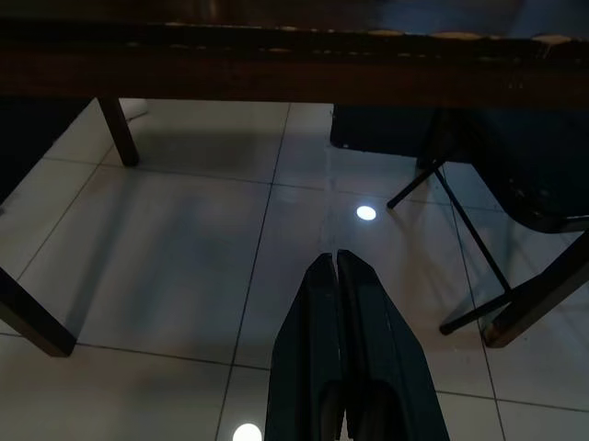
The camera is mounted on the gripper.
Depth reading at the point at [273, 369]? -> Around 0.071 metres.
Please estimate how far the point at [529, 325] lies from the point at [15, 288]. -> Around 1.015 metres.
Say the depth of the point at [342, 57]. -> Around 0.330 metres.
